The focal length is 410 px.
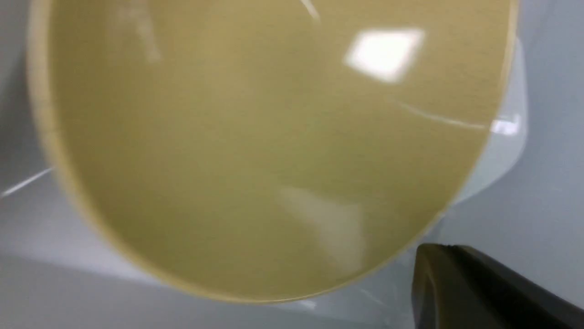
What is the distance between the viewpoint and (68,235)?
0.243 meters

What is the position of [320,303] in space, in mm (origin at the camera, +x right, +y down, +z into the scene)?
(21, 103, 317)

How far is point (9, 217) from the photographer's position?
229 mm

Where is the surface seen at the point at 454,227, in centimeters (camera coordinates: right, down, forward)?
(11.0, 4.0, 28.5)

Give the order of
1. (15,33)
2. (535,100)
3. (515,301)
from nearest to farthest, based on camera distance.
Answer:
(515,301)
(15,33)
(535,100)

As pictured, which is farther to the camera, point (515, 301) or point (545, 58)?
point (545, 58)

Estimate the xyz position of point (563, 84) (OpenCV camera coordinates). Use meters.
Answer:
(0.188, -0.059, 0.288)

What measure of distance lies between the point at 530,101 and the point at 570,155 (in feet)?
0.181

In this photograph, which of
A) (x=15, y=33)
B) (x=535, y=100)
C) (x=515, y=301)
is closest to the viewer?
(x=515, y=301)

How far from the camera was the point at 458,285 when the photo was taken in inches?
3.62

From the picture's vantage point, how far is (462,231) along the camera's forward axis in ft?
0.952

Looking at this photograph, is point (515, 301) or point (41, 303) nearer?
point (515, 301)

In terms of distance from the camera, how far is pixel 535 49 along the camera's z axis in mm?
315

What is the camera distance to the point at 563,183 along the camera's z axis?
0.861 ft

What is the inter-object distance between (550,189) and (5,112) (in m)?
0.327

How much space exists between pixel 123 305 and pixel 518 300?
0.242m

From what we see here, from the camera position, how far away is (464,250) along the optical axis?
0.110 m

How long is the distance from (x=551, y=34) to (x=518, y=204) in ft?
0.446

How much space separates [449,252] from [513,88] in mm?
232

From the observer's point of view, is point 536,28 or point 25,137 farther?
point 536,28

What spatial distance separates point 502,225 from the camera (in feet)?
0.932

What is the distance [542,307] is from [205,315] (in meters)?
0.243

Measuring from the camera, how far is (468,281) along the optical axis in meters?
0.093
